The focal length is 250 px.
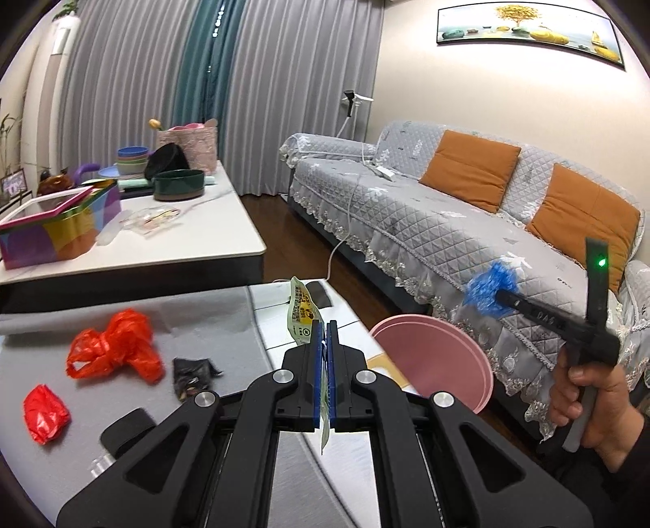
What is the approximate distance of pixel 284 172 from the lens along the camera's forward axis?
84.14 inches

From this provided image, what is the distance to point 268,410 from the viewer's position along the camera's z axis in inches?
2.45

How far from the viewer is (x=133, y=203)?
0.461 m

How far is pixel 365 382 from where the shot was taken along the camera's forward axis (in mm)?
75

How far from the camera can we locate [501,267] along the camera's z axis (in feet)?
0.863

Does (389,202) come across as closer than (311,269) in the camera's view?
Yes

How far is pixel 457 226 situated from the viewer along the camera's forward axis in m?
0.635

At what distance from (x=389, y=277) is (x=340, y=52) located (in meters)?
2.204

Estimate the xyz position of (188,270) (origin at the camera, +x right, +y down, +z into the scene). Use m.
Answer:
(-0.185, 0.007, 0.302)

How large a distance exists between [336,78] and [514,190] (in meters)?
1.846

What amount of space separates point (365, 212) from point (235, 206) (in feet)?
1.927

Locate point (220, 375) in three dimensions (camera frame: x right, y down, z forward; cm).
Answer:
(-12.6, 13.2, 25.9)

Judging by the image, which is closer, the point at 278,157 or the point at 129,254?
the point at 129,254

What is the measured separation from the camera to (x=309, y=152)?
1595 millimetres

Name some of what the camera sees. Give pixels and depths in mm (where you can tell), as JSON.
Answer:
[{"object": "grey table mat", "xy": [195, 317], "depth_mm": 306}, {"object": "green-and-yellow printed wrapper", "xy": [302, 313]}]

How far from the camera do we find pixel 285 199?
2.114 meters

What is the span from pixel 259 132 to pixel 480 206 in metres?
1.768

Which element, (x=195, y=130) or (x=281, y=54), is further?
(x=281, y=54)
